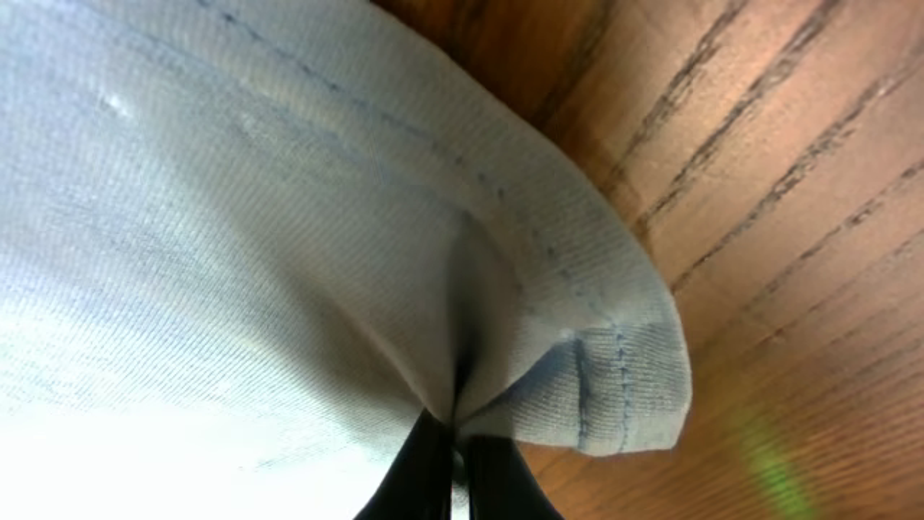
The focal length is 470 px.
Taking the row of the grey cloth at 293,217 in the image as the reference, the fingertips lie below it.
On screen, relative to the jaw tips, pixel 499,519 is lower.
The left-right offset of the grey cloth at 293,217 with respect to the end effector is 2.3 cm left.
